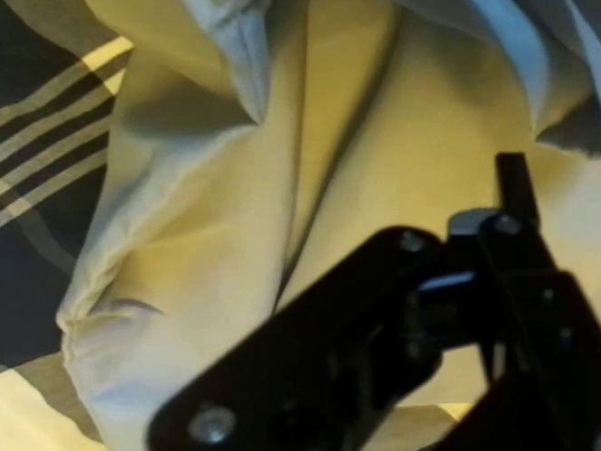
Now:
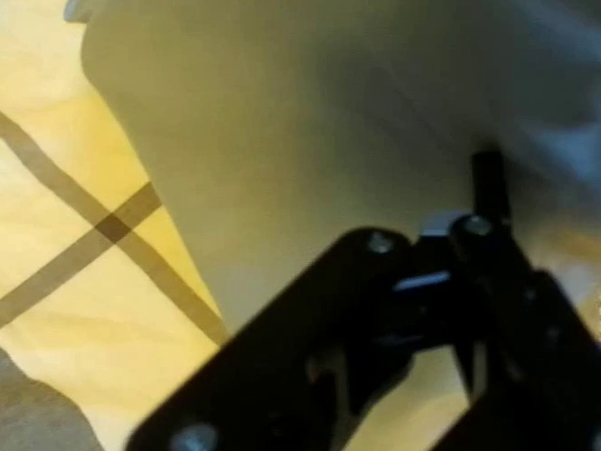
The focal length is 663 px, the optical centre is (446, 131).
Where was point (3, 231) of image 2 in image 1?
out of view
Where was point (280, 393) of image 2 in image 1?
on the gripper
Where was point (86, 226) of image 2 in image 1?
out of view
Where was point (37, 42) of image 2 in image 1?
out of view
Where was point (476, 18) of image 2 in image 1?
out of view
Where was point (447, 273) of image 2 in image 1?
on the gripper
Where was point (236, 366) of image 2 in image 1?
on the gripper
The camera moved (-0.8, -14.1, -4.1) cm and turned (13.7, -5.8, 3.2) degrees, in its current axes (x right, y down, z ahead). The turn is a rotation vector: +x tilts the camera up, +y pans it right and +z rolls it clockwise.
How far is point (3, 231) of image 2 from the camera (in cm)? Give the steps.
Same point in image 1: out of view, so can't triangulate
Depth: about 23.8 cm
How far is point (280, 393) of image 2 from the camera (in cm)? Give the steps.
Same point in image 1: it moves with the camera, so can't triangulate
Depth: about 8.6 cm
